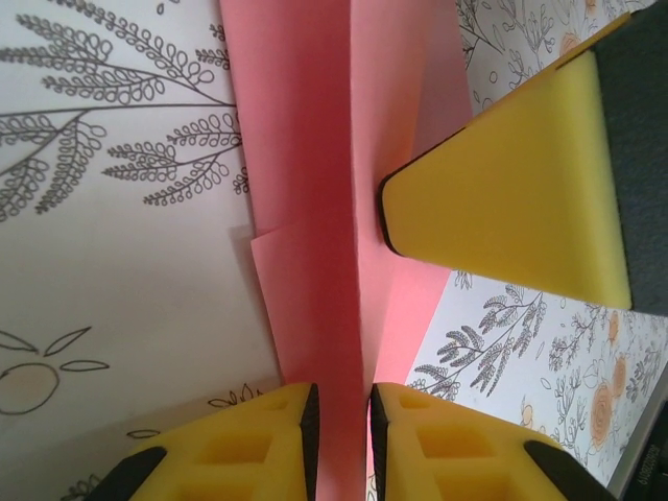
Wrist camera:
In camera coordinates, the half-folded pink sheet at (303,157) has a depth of 3.3 in.
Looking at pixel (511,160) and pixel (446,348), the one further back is pixel (446,348).
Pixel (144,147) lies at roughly 2.9 in from the camera.
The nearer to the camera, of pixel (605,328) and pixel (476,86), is pixel (476,86).
